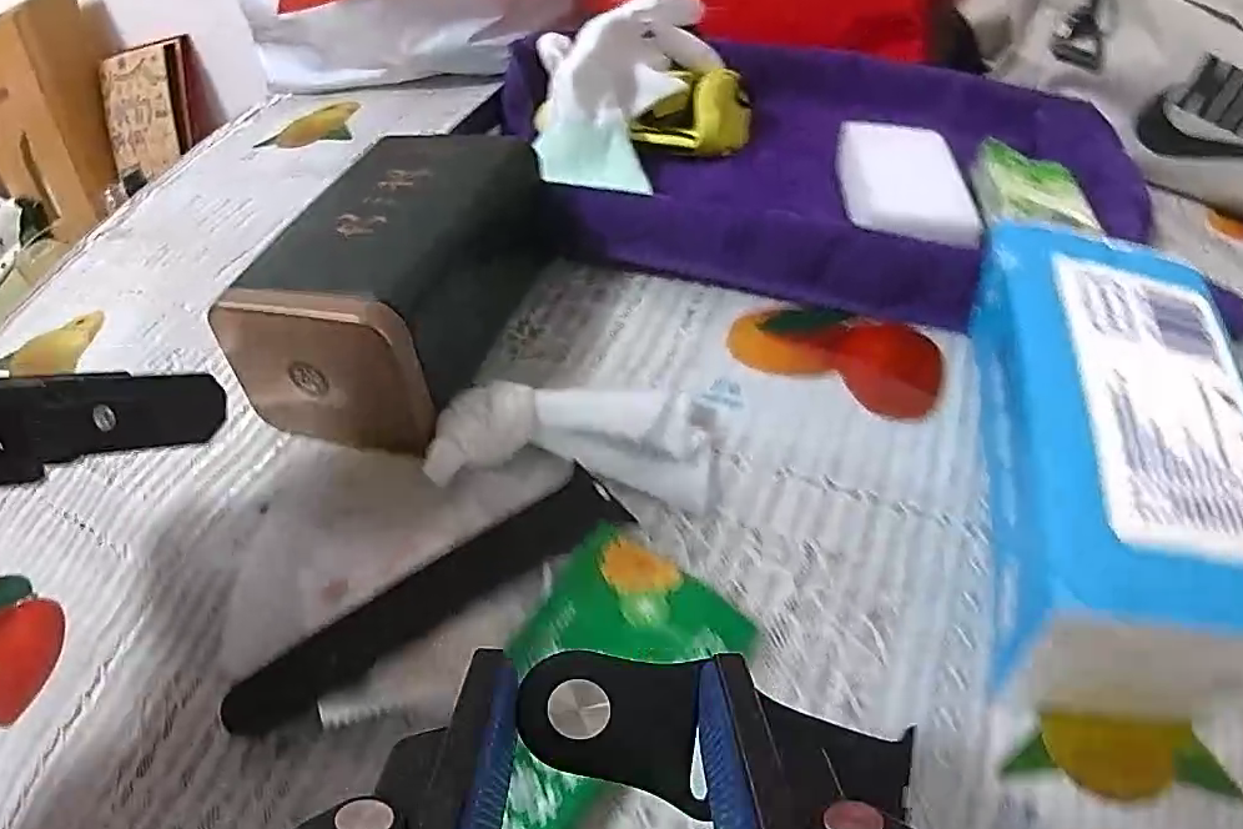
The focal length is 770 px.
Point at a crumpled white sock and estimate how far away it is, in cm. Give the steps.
Position in the image: (593, 416)
Opposite edges: (435, 424), (713, 456)
Apparent size = √((713 − 435)² + (456 − 424)²) = 280 px
Actual size ≈ 9.2 cm
Depth = focal length × actual size / apparent size = 770 × 9.2 / 280 = 25.3 cm
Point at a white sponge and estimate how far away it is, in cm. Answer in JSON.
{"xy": [904, 179], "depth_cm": 29.7}
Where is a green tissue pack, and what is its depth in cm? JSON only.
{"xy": [1030, 184], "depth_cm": 30.6}
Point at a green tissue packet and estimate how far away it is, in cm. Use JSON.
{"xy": [655, 616], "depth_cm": 20.2}
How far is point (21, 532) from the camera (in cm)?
25.5
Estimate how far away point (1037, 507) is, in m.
0.168
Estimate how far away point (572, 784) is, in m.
0.177
